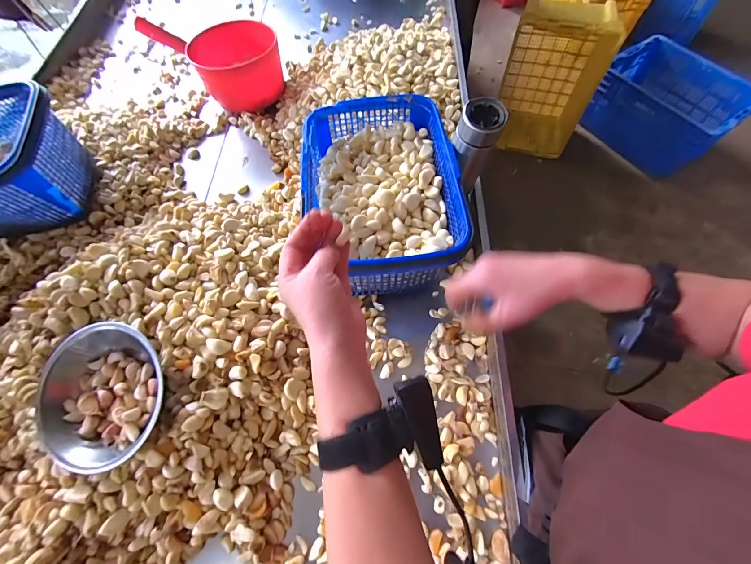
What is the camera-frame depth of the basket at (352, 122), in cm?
51.9
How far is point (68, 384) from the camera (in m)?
0.44
